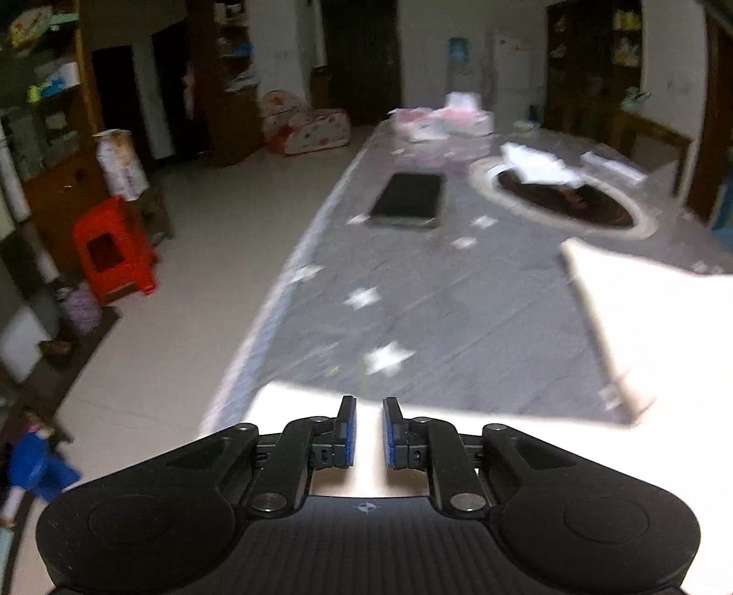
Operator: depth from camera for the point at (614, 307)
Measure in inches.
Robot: About 8.8 in
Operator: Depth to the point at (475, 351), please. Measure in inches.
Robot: About 8.5 in
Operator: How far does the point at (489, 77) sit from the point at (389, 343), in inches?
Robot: About 189.5 in
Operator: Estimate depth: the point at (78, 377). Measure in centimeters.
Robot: About 109.4 cm
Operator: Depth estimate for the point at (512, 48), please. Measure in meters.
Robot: About 2.967 m
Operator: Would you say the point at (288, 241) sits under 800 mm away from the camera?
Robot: No
